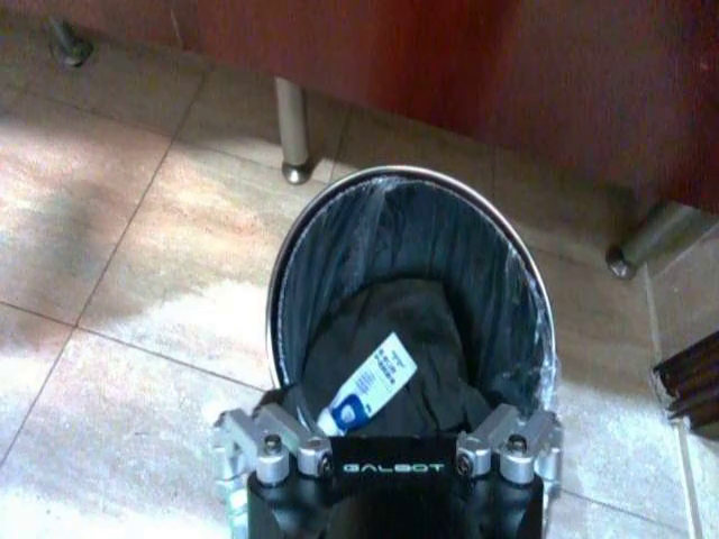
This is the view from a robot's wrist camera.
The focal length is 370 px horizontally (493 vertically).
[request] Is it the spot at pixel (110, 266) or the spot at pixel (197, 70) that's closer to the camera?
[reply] The spot at pixel (110, 266)
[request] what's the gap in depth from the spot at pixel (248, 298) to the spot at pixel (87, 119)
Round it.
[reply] 10 centimeters
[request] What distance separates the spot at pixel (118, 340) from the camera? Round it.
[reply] 54 centimeters
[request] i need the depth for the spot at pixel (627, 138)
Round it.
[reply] 43 centimeters
